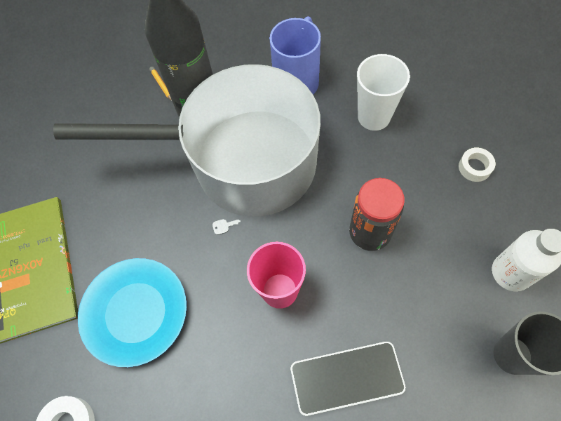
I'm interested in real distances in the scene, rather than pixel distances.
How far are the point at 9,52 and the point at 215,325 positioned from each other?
0.650 metres

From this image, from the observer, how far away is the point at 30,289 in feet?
2.378

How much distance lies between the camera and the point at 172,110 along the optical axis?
33.72 inches

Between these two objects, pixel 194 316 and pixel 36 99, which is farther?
pixel 36 99

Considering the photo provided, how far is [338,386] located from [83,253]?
1.382 ft

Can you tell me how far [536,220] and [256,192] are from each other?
1.379 feet

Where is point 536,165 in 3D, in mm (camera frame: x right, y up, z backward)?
(400, 71, -783)

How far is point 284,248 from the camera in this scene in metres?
0.647

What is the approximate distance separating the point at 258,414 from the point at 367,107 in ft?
1.530

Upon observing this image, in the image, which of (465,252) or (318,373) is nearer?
(318,373)

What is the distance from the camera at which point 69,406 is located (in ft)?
2.137

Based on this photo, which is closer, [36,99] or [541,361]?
[541,361]

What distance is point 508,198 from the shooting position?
76.2 cm

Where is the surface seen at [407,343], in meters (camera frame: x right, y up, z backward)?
(0.174, -0.181, -0.683)

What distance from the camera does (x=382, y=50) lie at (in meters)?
0.889

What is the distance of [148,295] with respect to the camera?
0.723 meters

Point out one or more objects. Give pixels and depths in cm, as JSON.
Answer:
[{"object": "cup", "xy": [533, 346], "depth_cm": 65.7}, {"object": "plate", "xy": [132, 312], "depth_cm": 71.3}]

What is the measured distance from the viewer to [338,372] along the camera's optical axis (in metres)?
0.664
